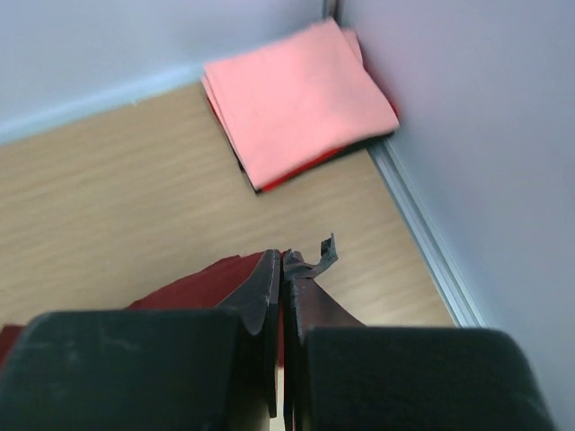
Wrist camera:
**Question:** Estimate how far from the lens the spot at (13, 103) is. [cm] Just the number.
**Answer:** 56.0

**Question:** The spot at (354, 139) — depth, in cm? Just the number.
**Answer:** 52.4

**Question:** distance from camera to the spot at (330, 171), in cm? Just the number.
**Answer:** 55.8

